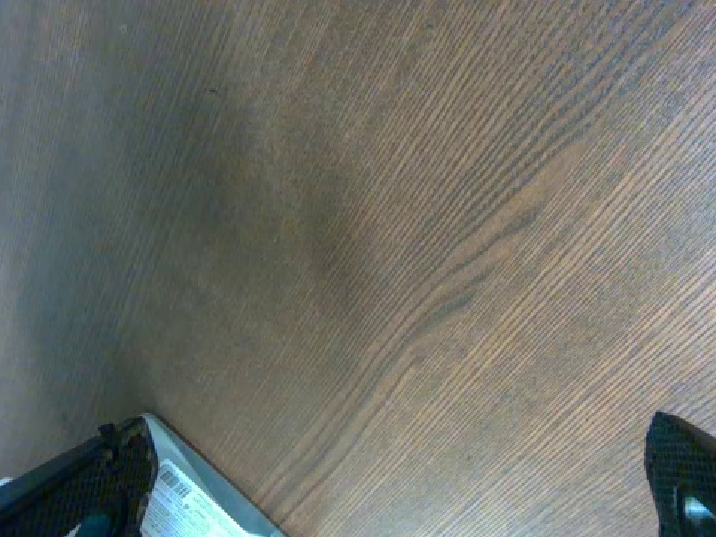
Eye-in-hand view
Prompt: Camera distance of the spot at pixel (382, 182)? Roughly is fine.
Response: The depth is 0.25 meters.

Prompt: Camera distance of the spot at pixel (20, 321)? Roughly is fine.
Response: The depth is 0.41 meters.

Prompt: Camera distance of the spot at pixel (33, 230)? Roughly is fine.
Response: The depth is 0.37 meters.

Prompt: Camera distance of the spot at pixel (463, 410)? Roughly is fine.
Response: The depth is 0.26 meters.

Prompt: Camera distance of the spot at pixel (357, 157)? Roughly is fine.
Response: The depth is 0.25 meters.

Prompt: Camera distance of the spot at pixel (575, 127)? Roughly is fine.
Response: The depth is 0.20 meters.

